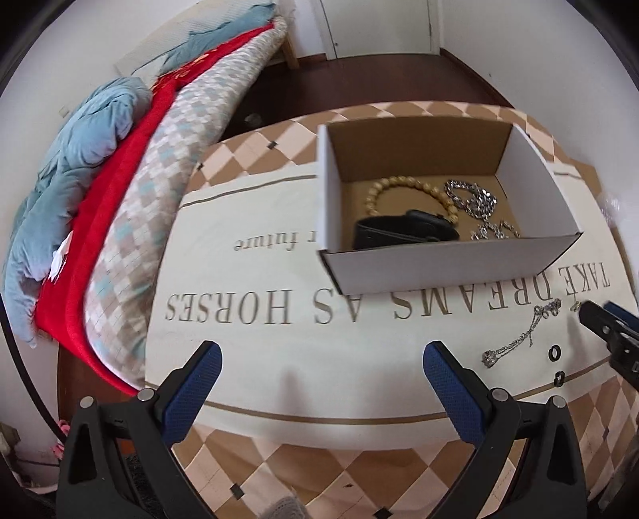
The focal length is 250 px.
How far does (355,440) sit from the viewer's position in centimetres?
14.1

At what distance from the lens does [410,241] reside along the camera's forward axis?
0.452ft

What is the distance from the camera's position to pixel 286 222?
229 mm

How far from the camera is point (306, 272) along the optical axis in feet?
0.665

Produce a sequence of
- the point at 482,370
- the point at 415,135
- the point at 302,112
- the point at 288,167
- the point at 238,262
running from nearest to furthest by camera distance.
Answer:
the point at 482,370 → the point at 415,135 → the point at 238,262 → the point at 288,167 → the point at 302,112

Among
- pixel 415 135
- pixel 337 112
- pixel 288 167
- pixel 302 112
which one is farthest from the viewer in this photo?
pixel 302 112

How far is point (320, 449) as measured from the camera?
14.3cm

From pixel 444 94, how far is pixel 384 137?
1.329 m

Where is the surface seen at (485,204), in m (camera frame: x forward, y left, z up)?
(0.185, -0.153, 0.062)

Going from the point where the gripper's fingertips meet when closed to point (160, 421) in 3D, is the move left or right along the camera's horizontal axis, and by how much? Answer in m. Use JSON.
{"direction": "left", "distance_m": 0.051}

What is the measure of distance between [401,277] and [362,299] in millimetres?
41

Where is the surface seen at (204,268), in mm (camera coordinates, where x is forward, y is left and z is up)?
(231, 119, 2)

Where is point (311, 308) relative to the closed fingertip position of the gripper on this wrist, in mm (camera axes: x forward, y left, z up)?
(59, 7, 6)

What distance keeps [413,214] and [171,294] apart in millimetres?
246

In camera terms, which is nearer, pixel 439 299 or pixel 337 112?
pixel 439 299

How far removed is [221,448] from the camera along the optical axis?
0.505 feet

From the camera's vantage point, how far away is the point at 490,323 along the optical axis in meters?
0.151

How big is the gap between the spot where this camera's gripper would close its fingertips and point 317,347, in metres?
0.050

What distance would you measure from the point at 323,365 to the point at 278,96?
5.358 feet

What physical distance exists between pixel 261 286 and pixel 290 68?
205.7 cm

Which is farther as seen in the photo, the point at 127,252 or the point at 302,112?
the point at 302,112

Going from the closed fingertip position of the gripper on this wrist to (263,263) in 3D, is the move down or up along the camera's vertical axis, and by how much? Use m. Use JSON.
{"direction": "up", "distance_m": 0.041}

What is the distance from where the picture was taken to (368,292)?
0.593 feet

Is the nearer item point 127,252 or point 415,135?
point 415,135

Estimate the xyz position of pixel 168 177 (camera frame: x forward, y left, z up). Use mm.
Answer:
(343, 265, 161)

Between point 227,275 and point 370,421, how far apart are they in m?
0.175

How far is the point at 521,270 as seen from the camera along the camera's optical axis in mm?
141
